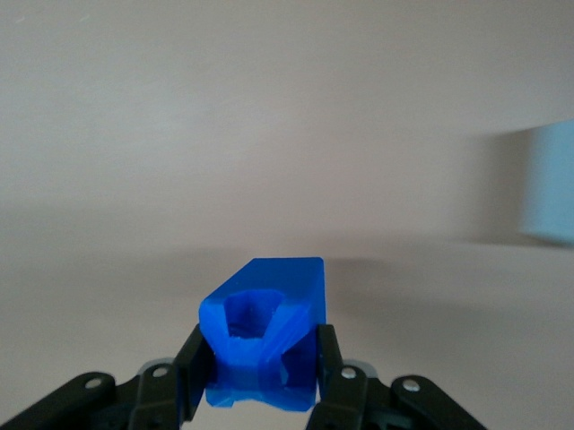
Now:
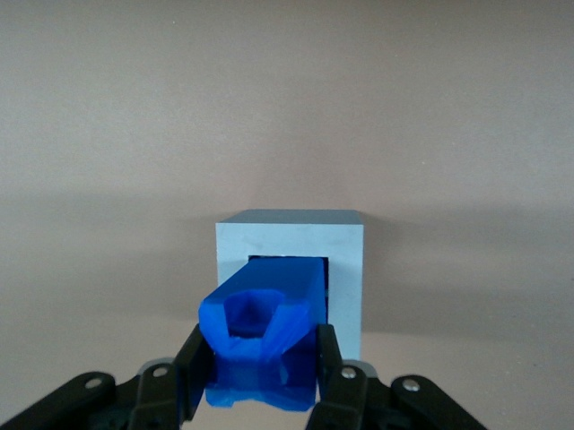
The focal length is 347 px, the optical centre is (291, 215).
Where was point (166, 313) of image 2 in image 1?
[432, 232]
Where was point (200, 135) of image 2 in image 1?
[495, 50]
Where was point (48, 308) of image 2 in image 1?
[302, 224]
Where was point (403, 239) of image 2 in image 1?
out of view
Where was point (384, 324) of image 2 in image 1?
out of view
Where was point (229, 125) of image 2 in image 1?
[526, 42]
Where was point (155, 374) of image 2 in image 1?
on the gripper
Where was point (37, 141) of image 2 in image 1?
[316, 46]
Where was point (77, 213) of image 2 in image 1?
[350, 124]
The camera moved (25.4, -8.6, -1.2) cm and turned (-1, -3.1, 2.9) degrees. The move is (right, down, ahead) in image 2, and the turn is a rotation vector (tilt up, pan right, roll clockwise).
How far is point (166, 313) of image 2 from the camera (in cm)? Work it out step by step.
Same point in image 1: (432, 232)
Lens distortion: small
Corrected for the turn = (432, 232) rotated by (1, 3.1, -2.9) degrees = (455, 218)
Shift in x = 455 - 166 = 289 px
Pixels from centre = 455 - 291 = 164 px
Depth = (focal length * move right - pixels from centre * move ahead) / shift = (347 * 25.4 - 164 * (-1.2)) / 289 = (8813.8 - (-196.8)) / 289 = 9010.6 / 289 = 31.2 cm
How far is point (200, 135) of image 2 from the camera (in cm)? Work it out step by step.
Same point in image 1: (495, 50)
Lens distortion: small
Corrected for the turn = (495, 50) rotated by (1, 3.1, -2.9) degrees = (514, 26)
Shift in x = 514 - 200 = 314 px
Pixels from centre = 514 - 291 = 223 px
Depth = (focal length * move right - pixels from centre * move ahead) / shift = (347 * 25.4 - 223 * (-1.2)) / 314 = (8813.8 - (-267.6)) / 314 = 9081.4 / 314 = 28.9 cm
